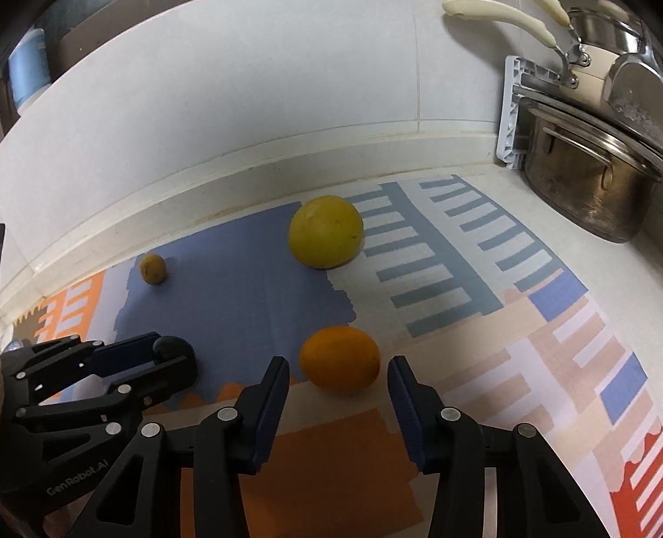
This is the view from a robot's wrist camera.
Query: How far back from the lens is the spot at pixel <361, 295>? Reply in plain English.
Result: The estimated depth of the spot at pixel <361, 295> from the camera is 0.171 m.
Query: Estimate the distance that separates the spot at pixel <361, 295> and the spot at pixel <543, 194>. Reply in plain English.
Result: Measured point to point, the spot at pixel <361, 295> and the spot at pixel <543, 194> are 0.265 m apart.
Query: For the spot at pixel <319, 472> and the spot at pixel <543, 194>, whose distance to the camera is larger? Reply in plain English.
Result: Of the pair the spot at pixel <319, 472> and the spot at pixel <543, 194>, the one farther out is the spot at pixel <543, 194>.
